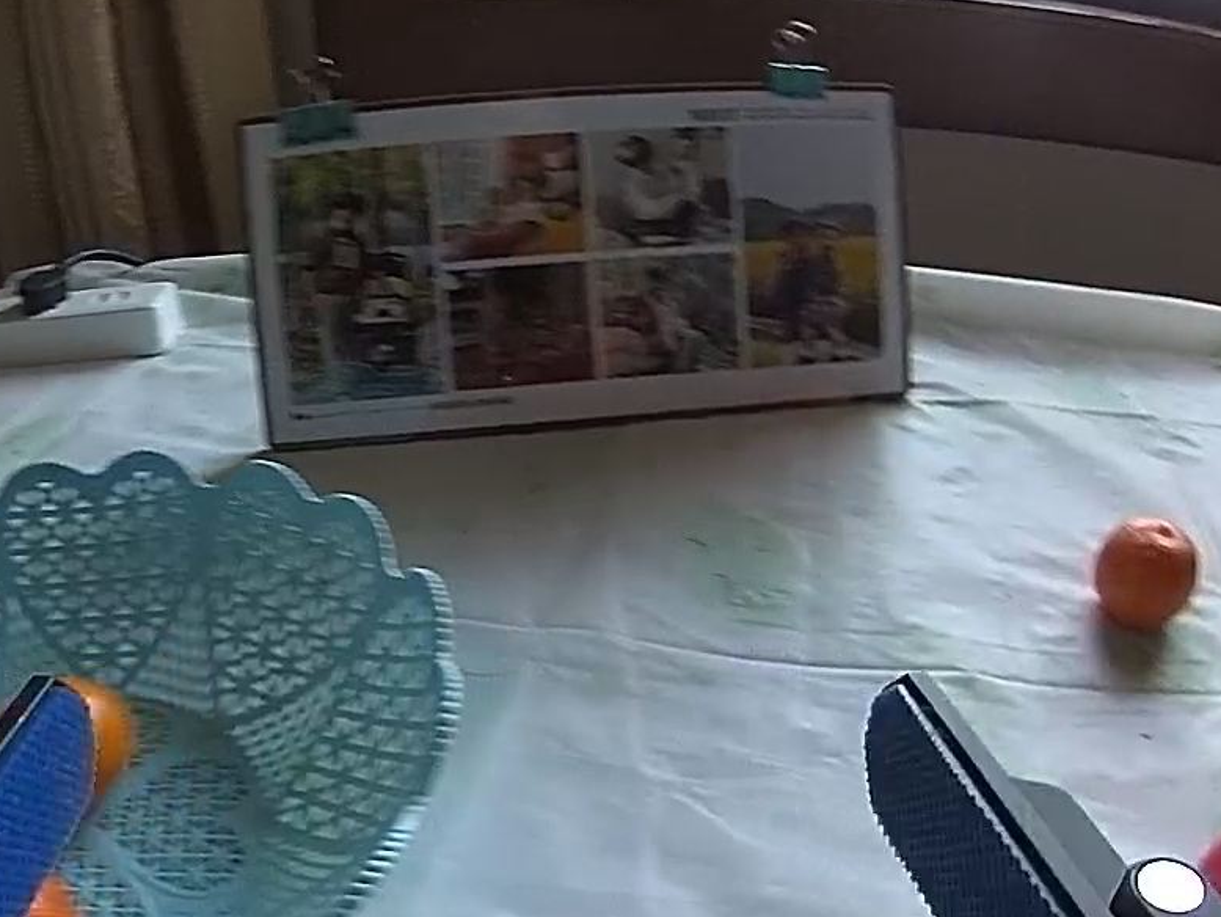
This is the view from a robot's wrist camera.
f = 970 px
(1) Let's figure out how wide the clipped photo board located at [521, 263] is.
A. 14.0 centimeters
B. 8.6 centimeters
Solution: A
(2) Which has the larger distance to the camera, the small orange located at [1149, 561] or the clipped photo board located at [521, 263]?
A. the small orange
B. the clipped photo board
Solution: B
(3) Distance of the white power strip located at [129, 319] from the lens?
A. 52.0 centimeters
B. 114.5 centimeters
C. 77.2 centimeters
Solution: A
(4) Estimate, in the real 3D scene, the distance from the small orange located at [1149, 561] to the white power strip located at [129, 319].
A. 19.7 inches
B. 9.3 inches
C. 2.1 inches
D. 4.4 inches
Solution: A
